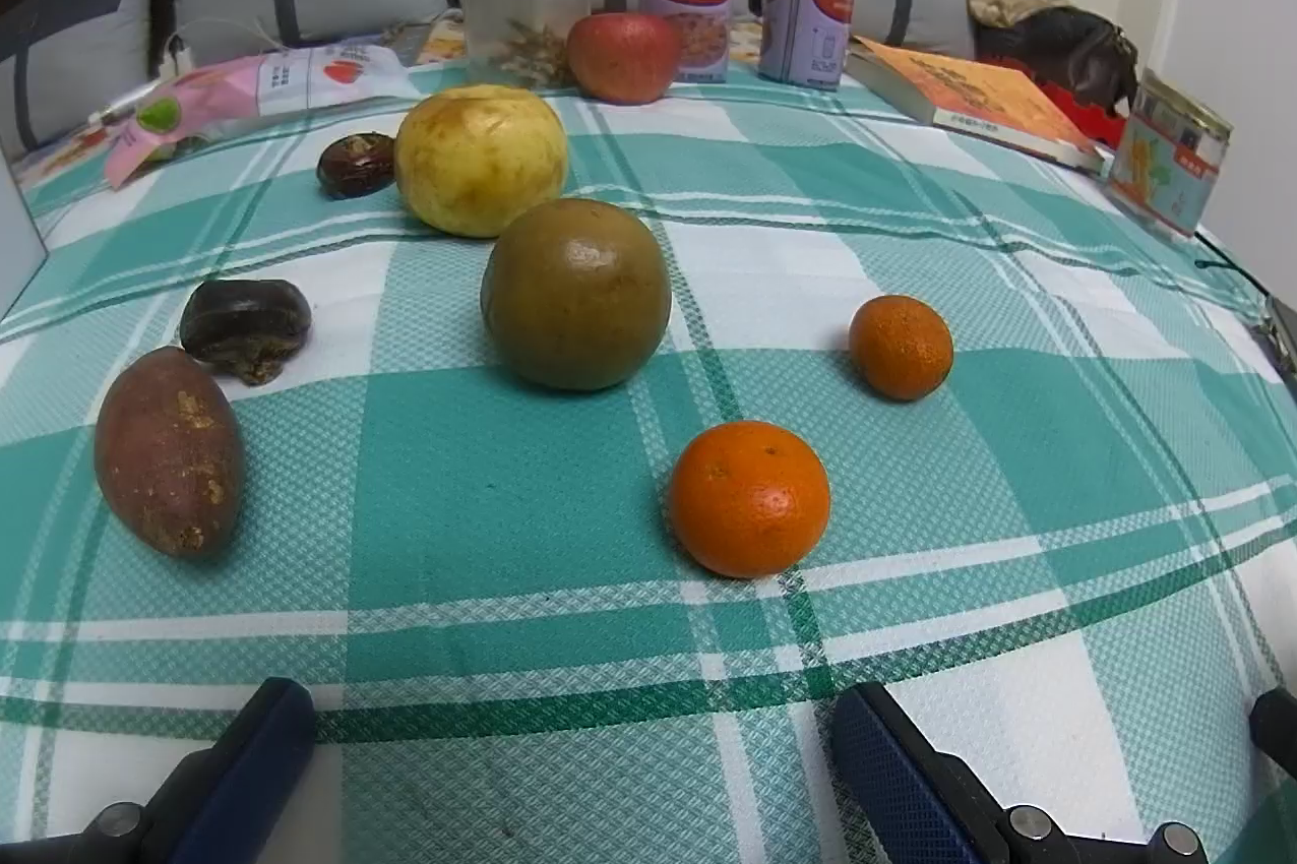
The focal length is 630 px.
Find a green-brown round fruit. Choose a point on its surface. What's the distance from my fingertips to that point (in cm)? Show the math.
Where the fingertips would meet: at (565, 672), depth ≈ 13.1 cm
Green-brown round fruit: at (577, 293), depth ≈ 13.3 cm
Ahead = object depth − fingertip depth = 13.3 − 13.1 = 0.2 cm
Right of the fingertips ≈ 0.3 cm
Down from the fingertips ≈ -8.2 cm
Distance = √(ahead² + right² + down²) = √(0.2² + 0.3² + (-8.2)²) = 8.2 cm
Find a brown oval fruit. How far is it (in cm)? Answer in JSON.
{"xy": [166, 430], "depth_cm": 11.2}
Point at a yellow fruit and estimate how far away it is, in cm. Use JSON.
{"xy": [482, 155], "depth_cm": 17.6}
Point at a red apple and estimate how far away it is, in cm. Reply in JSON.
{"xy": [623, 54], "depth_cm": 27.9}
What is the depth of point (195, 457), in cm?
11.1
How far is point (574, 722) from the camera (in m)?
0.110
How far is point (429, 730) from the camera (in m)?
0.108
